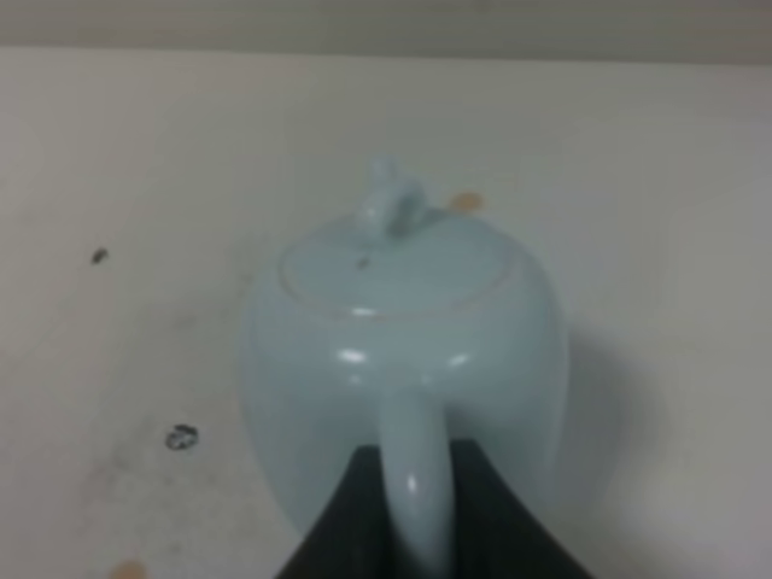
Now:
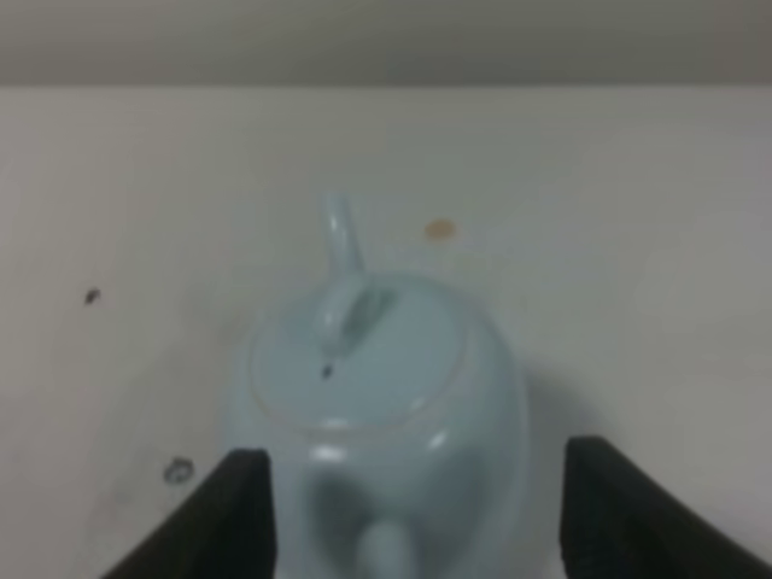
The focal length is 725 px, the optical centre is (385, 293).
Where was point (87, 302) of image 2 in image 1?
[93, 262]
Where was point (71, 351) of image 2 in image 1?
[75, 311]
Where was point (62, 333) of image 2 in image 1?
[66, 292]
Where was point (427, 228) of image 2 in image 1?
[451, 200]
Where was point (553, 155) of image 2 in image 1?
[586, 130]
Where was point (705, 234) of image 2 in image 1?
[747, 217]
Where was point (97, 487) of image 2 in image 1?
[94, 452]
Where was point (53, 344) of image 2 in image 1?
[57, 303]
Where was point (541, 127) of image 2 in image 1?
[574, 101]
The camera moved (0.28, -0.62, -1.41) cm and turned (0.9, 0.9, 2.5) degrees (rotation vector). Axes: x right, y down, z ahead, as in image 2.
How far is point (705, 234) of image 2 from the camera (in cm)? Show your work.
In image 1: (747, 217)
Lens distortion: small
Without the rotation = (747, 217) rotated by (-0.9, -0.9, -2.5) degrees = (729, 214)
Parallax in x = 729 - 705 = 24 px
Pixels from centre = 729 - 385 = 344 px
Depth = (focal length · move right - pixels from centre · move ahead) / parallax = (725 · 0.28 - 344 · (-1.41)) / 24 = (203 - (-485.04)) / 24 = 688.04 / 24 = 28.7 cm
